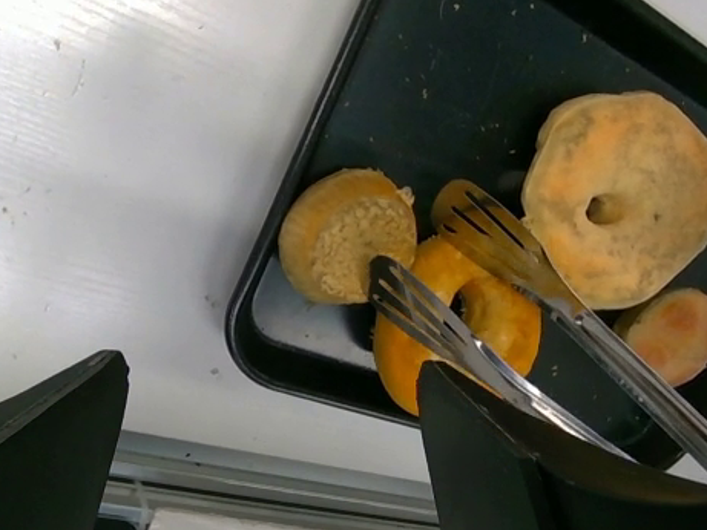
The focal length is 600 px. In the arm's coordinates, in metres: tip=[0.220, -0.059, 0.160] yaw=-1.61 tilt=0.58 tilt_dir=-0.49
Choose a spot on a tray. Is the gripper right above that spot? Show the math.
Tray: pixel (460, 65)
Where the gripper would land: (193, 223)
Offset right in the picture ≈ 0.130 m
Offset up in the picture ≈ 0.071 m
Picture right, in the arm's axes = (cos(yaw), sin(yaw)) = (cos(-1.61), sin(-1.61)) = (-0.039, -0.999)
Picture up, in the arm's axes = (-sin(yaw), cos(yaw)) = (0.999, -0.039)
Move = offset right · picture right + offset up · picture up = 0.130 · (-0.039, -0.999) + 0.071 · (0.999, -0.039) = (0.066, -0.133) m
Goal = tip + move = (0.220, -0.059) + (0.066, -0.133) = (0.286, -0.192) m
Distance to move = √(0.066² + (-0.133)²) = 0.148 m
Lined up (within 0.02 m)? 0.148 ≥ 0.02, so no
